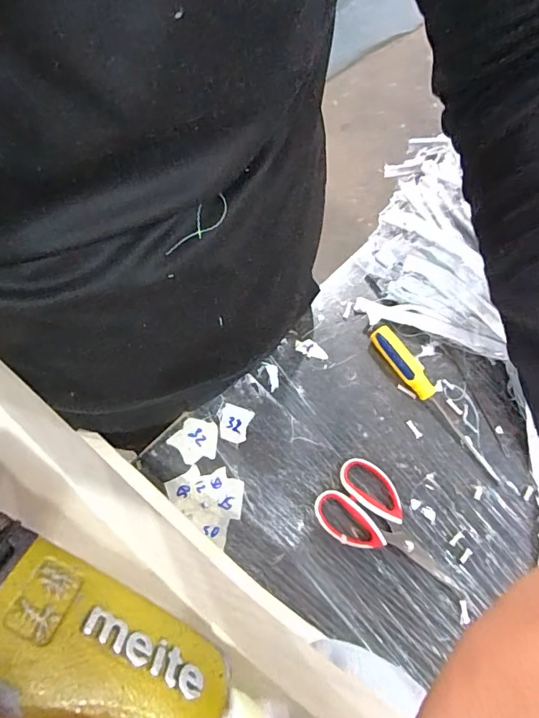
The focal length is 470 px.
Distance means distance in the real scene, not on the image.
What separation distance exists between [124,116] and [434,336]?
55.6 centimetres

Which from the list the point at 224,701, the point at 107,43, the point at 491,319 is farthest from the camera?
the point at 491,319

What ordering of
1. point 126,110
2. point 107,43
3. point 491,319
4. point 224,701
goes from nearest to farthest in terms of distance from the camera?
point 224,701 < point 107,43 < point 126,110 < point 491,319

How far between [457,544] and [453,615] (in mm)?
80

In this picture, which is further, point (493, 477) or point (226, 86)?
point (493, 477)

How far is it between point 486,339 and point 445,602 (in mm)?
332

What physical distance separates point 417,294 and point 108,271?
0.479m

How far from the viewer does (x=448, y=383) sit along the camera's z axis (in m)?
0.646

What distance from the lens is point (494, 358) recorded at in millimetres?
634

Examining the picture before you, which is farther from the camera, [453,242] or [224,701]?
[453,242]

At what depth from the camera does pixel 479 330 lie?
61.3cm

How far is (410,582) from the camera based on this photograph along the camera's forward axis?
57.4 centimetres

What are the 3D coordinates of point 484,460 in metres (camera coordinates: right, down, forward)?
(0.282, 0.133, 0.618)

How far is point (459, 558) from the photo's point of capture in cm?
58.1

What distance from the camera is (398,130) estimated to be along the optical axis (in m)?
1.748

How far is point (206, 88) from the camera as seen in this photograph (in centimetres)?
20.1

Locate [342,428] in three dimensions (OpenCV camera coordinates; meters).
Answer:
(0.097, 0.093, 0.628)

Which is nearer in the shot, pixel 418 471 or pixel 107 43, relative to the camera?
pixel 107 43

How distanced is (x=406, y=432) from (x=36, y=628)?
1.835 feet

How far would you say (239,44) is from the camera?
7.44 inches

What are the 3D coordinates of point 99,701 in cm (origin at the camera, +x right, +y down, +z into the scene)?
(-4.4, 8.9, 12.2)

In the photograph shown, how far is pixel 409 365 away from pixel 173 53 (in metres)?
0.519

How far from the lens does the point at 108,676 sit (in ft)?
0.418
